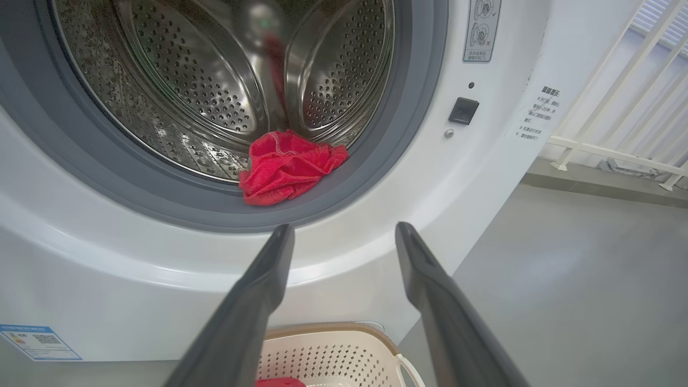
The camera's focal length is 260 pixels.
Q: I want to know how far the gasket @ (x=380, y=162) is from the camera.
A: About 0.245 meters
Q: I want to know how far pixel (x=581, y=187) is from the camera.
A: About 1.281 meters
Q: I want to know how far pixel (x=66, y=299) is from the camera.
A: About 0.261 meters
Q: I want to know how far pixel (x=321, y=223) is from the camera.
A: About 0.283 meters
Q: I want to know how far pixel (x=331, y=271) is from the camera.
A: About 0.308 meters
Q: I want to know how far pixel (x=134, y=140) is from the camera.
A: About 0.266 meters
